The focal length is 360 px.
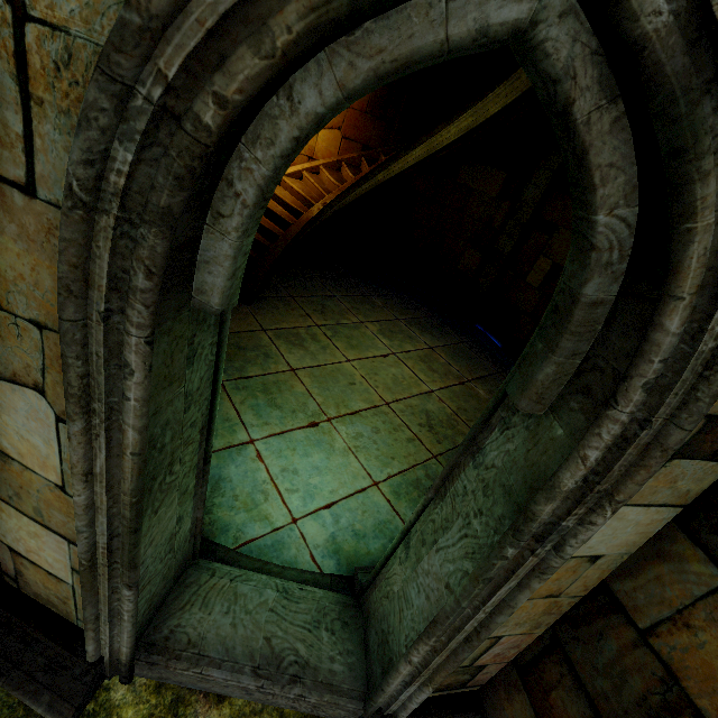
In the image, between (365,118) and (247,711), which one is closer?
(247,711)

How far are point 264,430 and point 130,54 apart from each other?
4.14 m

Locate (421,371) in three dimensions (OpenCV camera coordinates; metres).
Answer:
(1.18, 0.25, 6.83)

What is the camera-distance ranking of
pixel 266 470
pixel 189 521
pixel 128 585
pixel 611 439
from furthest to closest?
pixel 266 470 → pixel 189 521 → pixel 128 585 → pixel 611 439

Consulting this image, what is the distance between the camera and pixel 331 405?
17.3 feet

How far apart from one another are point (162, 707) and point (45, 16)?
357 cm

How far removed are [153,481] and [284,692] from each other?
1.93 m

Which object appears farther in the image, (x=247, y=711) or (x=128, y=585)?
(x=247, y=711)

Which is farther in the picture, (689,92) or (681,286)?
(681,286)

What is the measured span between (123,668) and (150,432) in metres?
2.02

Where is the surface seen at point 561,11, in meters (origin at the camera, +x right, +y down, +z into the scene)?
(0.46, -0.80, 0.82)

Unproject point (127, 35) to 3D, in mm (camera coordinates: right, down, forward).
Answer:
(-464, -648, 719)

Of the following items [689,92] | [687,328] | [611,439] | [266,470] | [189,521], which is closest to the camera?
[689,92]

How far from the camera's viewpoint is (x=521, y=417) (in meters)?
1.66

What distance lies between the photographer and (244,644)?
8.41ft

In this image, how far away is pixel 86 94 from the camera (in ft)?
2.58

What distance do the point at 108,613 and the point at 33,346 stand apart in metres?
1.60

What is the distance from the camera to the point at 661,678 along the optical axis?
1723 millimetres

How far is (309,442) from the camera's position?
4586 millimetres

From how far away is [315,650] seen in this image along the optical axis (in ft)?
8.75

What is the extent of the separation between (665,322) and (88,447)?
197 cm

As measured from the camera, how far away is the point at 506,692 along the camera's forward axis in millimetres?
2520

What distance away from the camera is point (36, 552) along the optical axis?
2.08 meters
